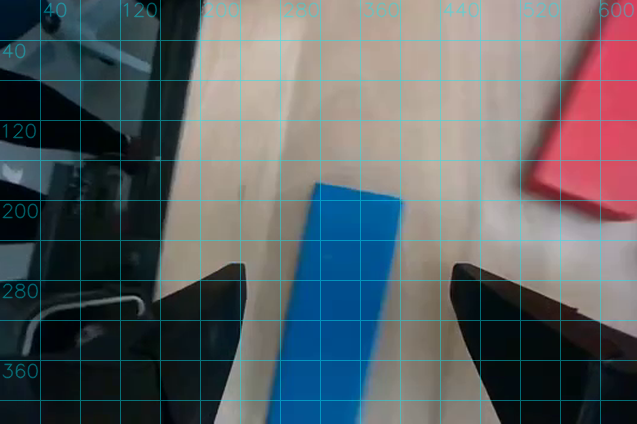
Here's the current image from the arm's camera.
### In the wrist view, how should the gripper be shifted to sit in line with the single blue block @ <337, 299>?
4mm left and 11mm down

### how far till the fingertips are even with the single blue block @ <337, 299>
5mm

